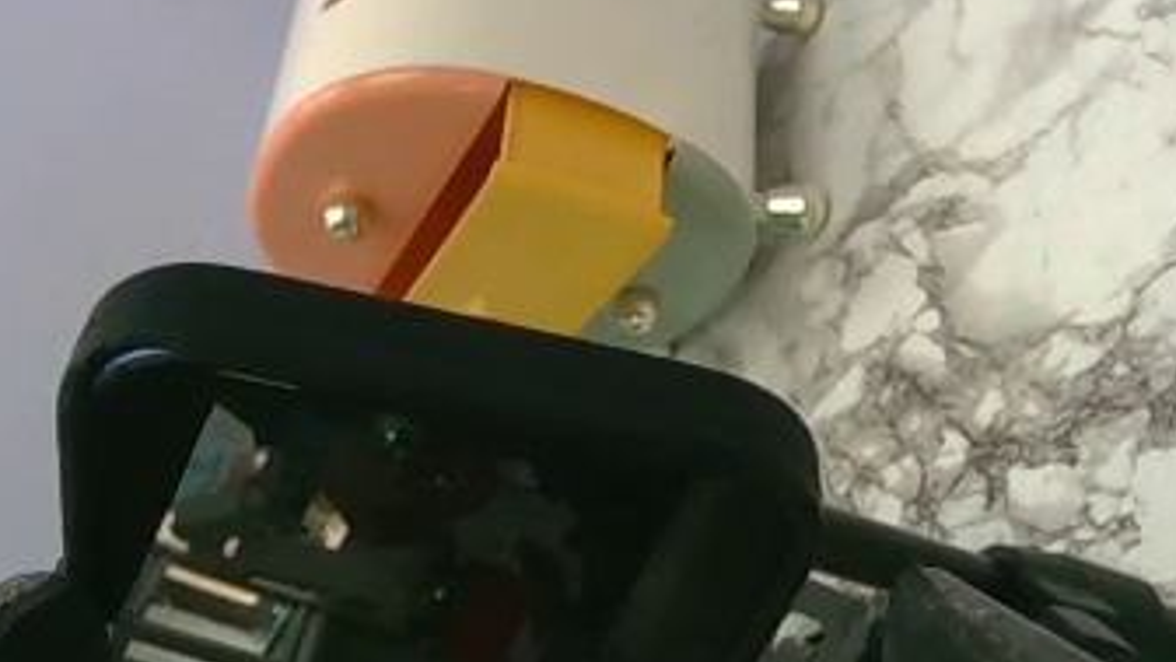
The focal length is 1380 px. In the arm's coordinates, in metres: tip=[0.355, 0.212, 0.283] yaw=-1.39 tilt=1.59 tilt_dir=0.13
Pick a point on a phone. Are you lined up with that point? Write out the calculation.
Phone: pixel (421, 660)
Going straight down, the gripper lands at: (481, 603)
Offset right in the picture: about -0.014 m
Offset up in the picture: about 0.001 m
Picture right, in the arm's axes = (cos(yaw), sin(yaw)) = (cos(-1.39), sin(-1.39)) = (0.180, -0.984)
Picture up, in the arm's axes = (-sin(yaw), cos(yaw)) = (0.984, 0.180)
Move = offset right * picture right + offset up * picture up = -0.014 * (0.180, -0.984) + 0.001 * (0.984, 0.180) = (-0.002, 0.014) m
New position = tip + move = (0.355, 0.212) + (-0.002, 0.014) = (0.353, 0.226) m
Distance to move = sqrt((-0.002)^2 + 0.014^2) = 0.014 m
Lined up (within 0.02 m)? 0.014 < 0.02, so yes
